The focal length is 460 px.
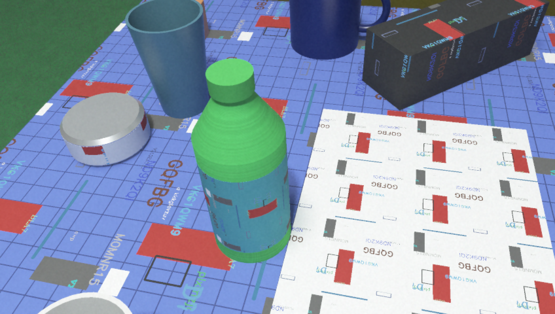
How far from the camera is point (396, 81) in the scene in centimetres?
49.2

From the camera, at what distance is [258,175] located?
0.310 metres

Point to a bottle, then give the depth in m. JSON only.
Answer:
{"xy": [243, 165], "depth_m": 0.299}

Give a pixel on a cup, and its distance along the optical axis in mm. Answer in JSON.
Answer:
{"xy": [173, 53], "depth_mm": 451}

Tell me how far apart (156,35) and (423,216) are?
29.3 cm

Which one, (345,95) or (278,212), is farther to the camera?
(345,95)

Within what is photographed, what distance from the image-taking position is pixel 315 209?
41.5cm

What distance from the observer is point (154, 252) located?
390mm

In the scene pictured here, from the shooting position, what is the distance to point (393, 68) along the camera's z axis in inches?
19.22

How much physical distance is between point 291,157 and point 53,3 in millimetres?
2112

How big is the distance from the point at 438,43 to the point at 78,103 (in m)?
0.379

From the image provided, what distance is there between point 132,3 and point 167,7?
1787 millimetres

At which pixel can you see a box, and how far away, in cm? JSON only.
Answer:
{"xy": [447, 46], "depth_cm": 48.0}

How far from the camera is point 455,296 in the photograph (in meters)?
0.348

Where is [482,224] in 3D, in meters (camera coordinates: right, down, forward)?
(0.174, 0.057, 0.394)

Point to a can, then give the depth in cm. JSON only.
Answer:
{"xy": [105, 129], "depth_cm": 45.6}

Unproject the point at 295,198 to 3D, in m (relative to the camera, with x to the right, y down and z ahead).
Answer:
(0.017, 0.038, 0.425)

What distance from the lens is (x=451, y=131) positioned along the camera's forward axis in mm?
480

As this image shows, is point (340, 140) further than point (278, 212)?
Yes

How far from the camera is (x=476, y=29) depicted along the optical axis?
489mm

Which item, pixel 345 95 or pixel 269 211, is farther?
pixel 345 95
